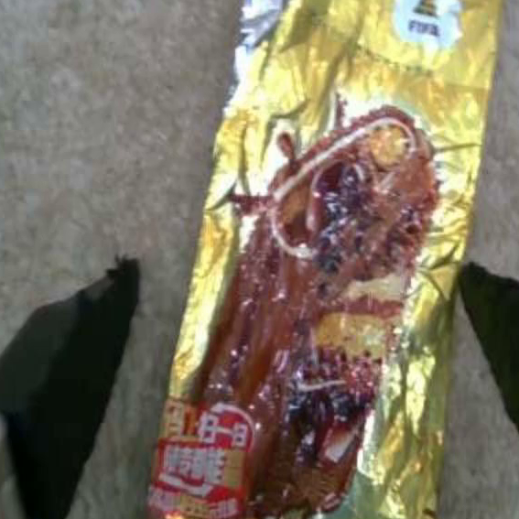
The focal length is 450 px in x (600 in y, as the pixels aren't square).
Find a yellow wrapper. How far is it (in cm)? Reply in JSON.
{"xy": [300, 447], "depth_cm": 10.1}
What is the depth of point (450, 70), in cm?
12.3
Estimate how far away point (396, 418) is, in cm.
10.5
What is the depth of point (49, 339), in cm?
8.8
